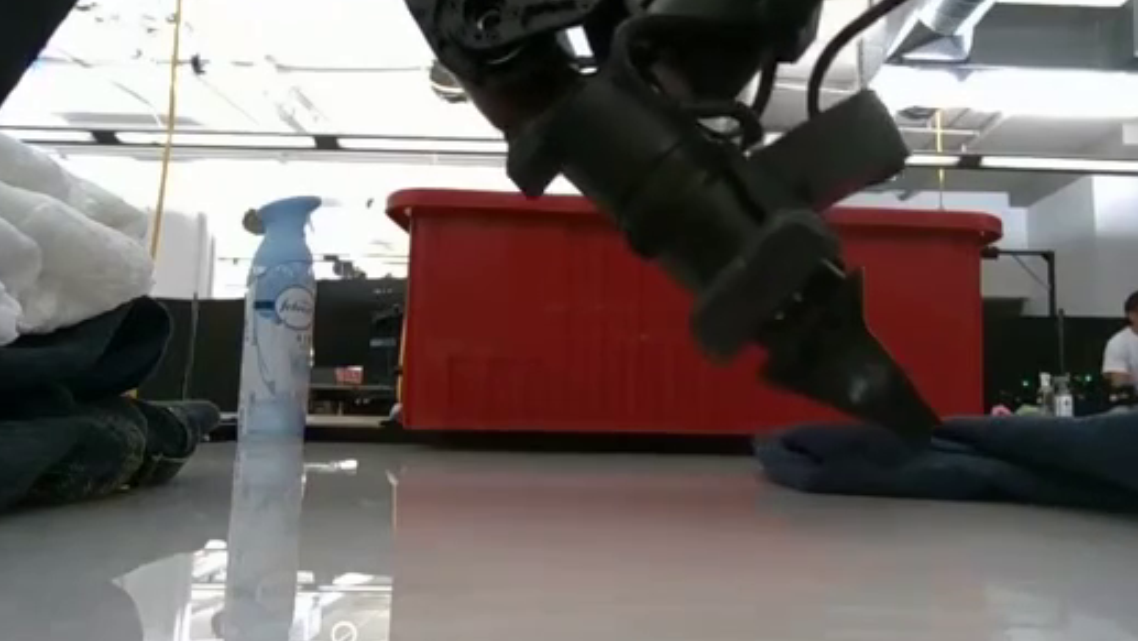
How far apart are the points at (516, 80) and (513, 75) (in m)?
0.004
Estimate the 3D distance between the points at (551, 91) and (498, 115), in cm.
3.0
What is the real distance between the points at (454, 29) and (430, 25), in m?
0.013
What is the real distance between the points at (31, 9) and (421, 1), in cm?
23.5
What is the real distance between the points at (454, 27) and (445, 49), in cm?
1.0
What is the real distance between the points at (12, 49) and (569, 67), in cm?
30.1
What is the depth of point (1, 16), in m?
0.366
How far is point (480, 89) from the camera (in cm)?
32.3
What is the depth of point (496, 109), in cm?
34.2
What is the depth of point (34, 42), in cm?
38.6
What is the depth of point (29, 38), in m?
0.383
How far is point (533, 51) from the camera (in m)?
0.310
